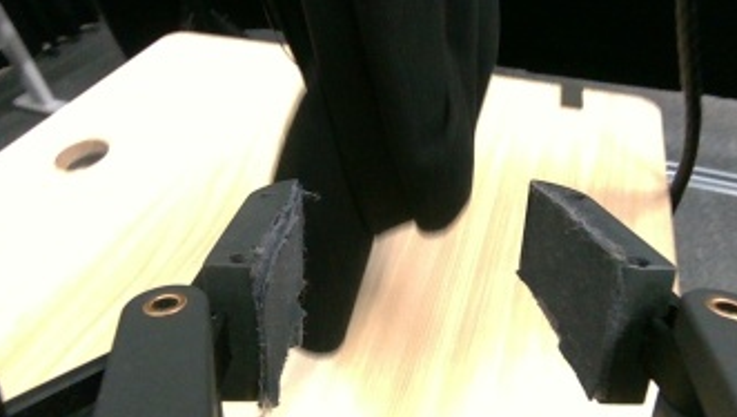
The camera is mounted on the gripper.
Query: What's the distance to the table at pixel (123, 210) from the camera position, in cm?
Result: Approximately 40.6 centimetres.
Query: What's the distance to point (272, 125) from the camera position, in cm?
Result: Approximately 47.9 centimetres.
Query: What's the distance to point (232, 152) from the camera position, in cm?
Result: Approximately 45.3 centimetres.
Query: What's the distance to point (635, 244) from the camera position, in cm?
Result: Approximately 7.6 centimetres.
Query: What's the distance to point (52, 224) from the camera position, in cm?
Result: Approximately 39.9 centimetres.
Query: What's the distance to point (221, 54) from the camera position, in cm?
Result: Approximately 58.4 centimetres.
